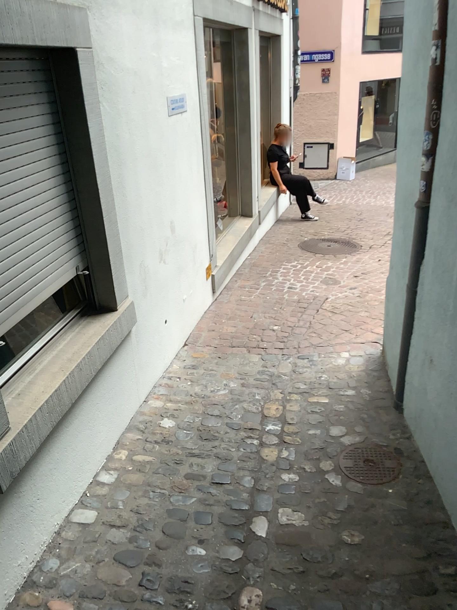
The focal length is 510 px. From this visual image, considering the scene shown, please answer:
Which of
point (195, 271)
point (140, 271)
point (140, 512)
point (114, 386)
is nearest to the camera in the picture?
point (140, 512)

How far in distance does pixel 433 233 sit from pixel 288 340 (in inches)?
66.7

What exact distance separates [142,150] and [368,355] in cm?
191

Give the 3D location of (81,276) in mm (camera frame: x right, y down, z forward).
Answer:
(-689, -103, 2379)

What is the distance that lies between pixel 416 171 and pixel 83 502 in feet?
6.72

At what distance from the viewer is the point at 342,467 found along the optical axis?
2.35m

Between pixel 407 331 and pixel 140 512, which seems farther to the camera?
pixel 407 331

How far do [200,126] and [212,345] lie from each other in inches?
64.9

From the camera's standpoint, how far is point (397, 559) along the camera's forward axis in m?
1.84

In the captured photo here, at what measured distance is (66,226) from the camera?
219 cm

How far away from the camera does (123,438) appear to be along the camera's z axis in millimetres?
2572

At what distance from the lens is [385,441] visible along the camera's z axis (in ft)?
8.18

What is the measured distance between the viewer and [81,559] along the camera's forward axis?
189 cm

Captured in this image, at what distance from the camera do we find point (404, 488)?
7.15 ft

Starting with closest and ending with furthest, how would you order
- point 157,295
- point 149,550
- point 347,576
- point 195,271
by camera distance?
point 347,576 < point 149,550 < point 157,295 < point 195,271

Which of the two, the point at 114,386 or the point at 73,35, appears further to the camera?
the point at 114,386

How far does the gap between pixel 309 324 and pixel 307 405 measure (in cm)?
111

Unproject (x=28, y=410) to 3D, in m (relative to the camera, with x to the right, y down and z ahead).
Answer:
(-0.70, 0.39, 1.77)

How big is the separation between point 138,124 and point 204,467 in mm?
1773

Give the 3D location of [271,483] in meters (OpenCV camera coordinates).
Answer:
(0.20, 0.84, 2.28)

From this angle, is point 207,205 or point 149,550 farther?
point 207,205

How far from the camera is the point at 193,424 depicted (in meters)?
2.71

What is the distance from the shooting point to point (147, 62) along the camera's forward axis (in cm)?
274
